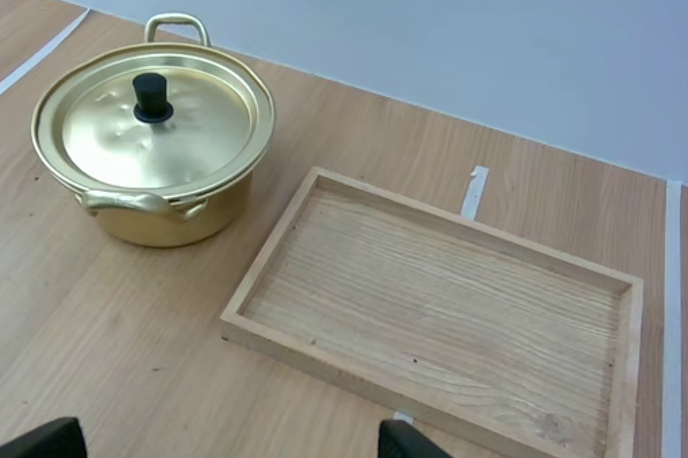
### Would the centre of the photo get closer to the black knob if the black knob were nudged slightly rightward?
yes

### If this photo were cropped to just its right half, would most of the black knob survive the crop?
no

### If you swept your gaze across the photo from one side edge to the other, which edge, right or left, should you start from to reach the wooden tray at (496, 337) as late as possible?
left

